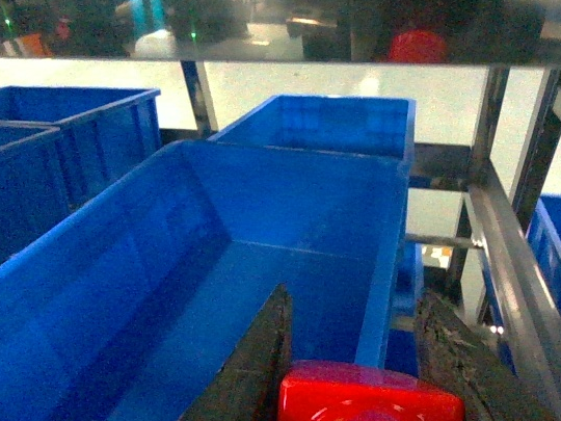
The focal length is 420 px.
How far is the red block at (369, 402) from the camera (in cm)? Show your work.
True span: about 3.3 cm
Endpoints: (278, 402), (462, 402)
Span in pixels = 462 - 278 = 184 px
Distance = focal length * true span / span in pixels = 420 * 3.3 / 184 = 7.5 cm
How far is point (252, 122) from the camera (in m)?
0.840
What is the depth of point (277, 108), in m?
0.968
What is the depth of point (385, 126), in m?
0.965
